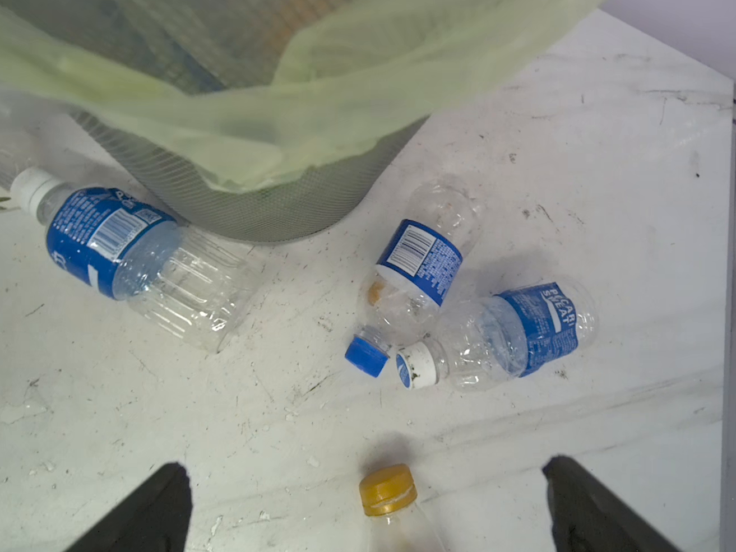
Question: wrist view, how much up or down to line the jaws with the orange bottle at (400, 549)? Answer in a sentence.
Answer: In the wrist camera image, the vertical offset of the orange bottle at (400, 549) from the gripper's pointing line is 22.5 centimeters down.

Question: How far is the orange bottle at (400, 549) beyond where the jaws currently end, along the gripper axis? Answer in a sentence.
Answer: The remaining forward travel before the fingers are even with the orange bottle at (400, 549) is 10.4 centimeters.

Question: What is the lateral distance, with direction, from the gripper tips to the orange bottle at (400, 549)? Answer in a sentence.
Answer: The arm's lateral step to align the jaws with the orange bottle at (400, 549) is 2.9 centimeters right.

